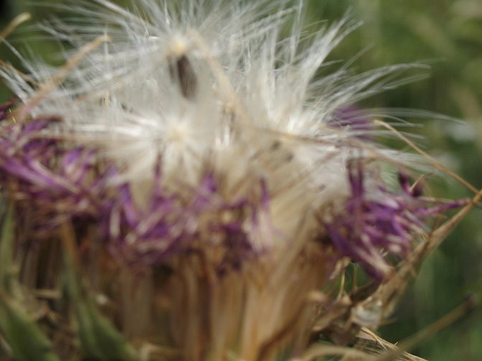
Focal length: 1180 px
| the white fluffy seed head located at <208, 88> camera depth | 117 millimeters |
